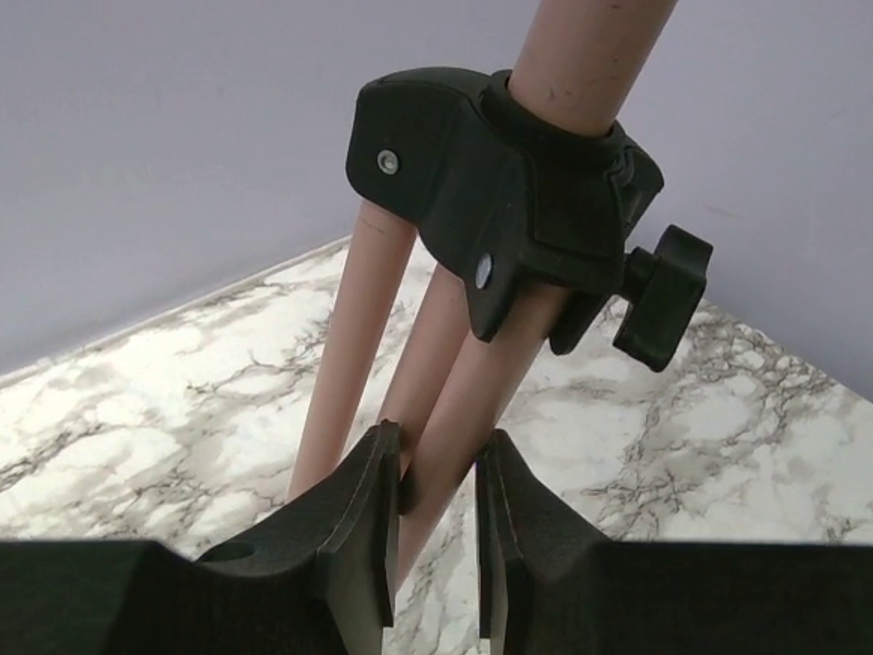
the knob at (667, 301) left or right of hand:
right
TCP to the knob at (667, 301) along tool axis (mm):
20
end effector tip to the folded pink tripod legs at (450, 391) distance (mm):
25
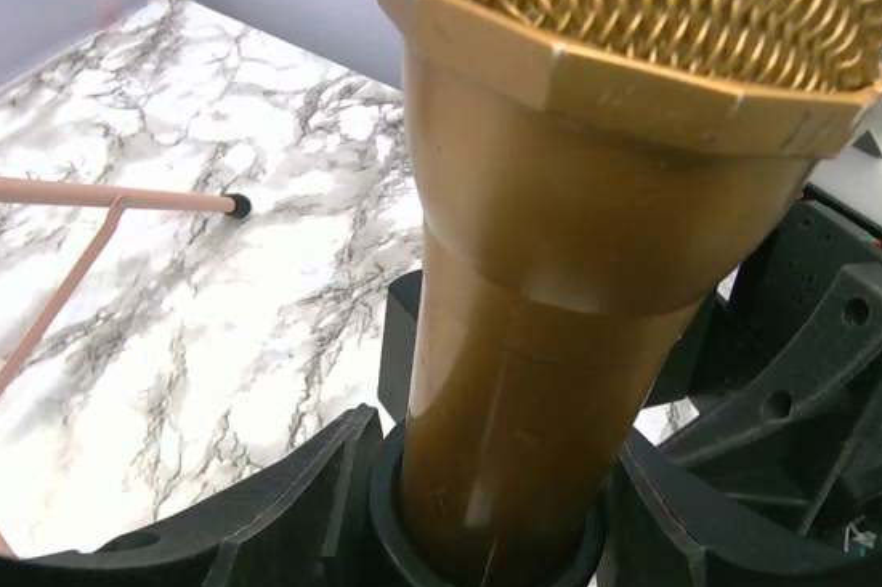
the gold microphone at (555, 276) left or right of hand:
right
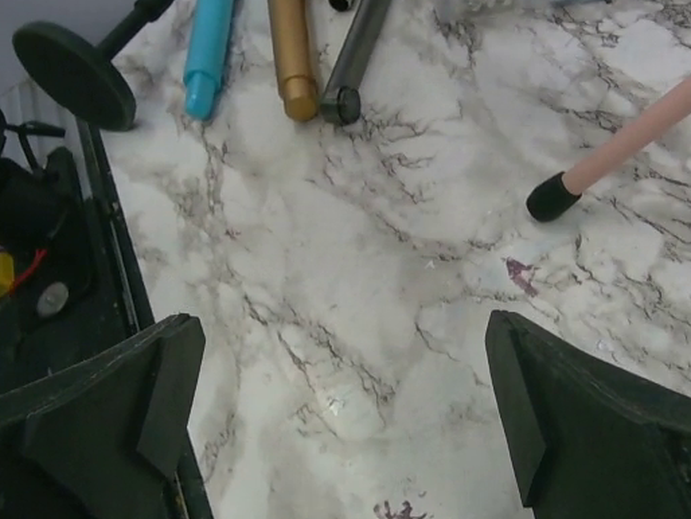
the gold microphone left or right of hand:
left
